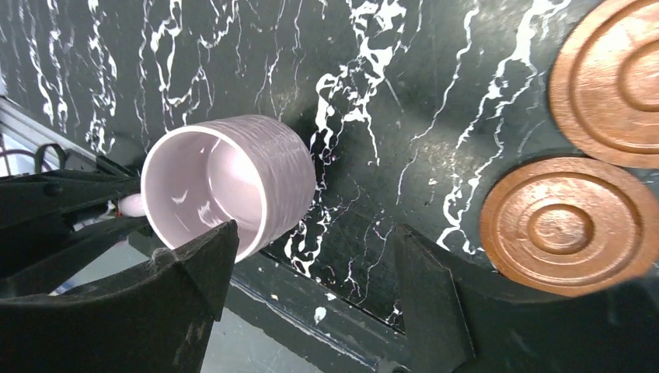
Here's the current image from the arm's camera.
The 3D distance between pixel [172, 142] and pixel [421, 353] comes to 18.8 centimetres.
The Euclidean distance from pixel [582, 61] to pixel [553, 244] measures 12.8 centimetres.
The Euclidean distance from pixel [476, 88] to pixel [273, 298] measures 32.6 centimetres.
